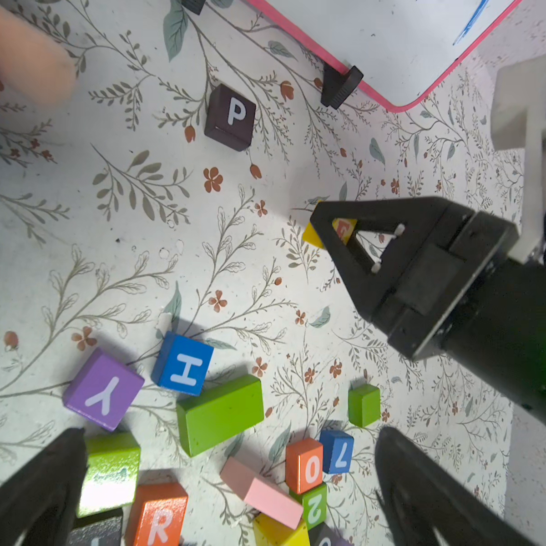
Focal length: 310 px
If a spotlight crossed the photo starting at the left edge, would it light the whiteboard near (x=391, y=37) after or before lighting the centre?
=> after
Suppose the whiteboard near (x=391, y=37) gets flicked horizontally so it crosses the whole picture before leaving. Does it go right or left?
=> left
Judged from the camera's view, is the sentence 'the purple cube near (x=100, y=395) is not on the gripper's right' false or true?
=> true
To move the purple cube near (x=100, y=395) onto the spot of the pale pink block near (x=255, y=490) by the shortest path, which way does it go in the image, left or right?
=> right
